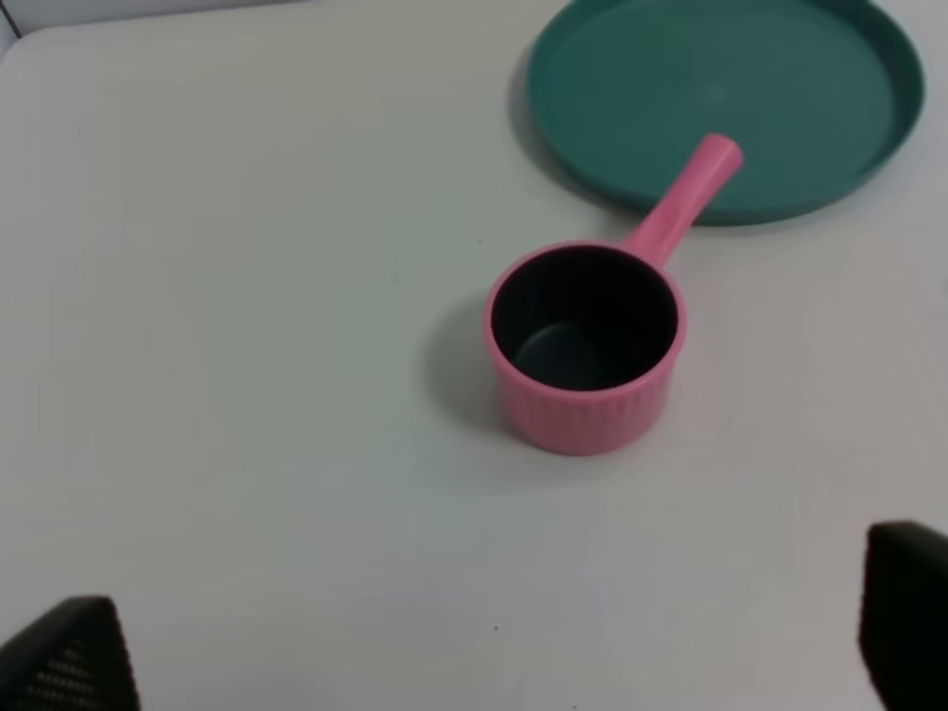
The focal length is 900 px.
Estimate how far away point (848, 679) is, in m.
0.35
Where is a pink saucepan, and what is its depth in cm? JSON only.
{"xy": [584, 317], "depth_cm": 44.2}
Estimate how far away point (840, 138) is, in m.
0.53
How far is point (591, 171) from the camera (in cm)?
52.3
